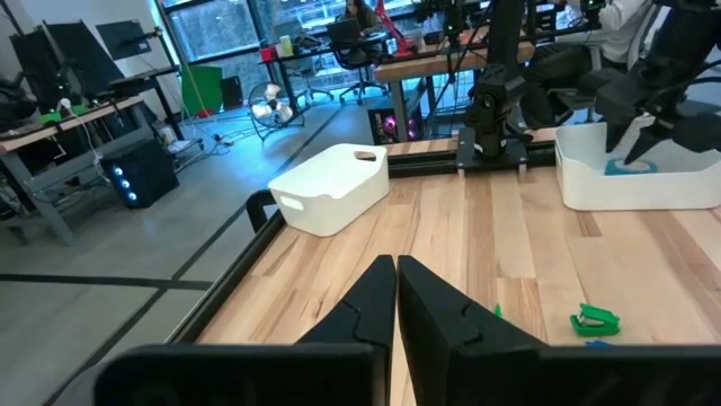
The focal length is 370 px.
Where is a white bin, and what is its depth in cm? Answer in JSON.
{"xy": [309, 197], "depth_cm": 56.2}
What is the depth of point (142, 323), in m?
1.84
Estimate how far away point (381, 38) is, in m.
3.75
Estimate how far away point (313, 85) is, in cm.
503.9
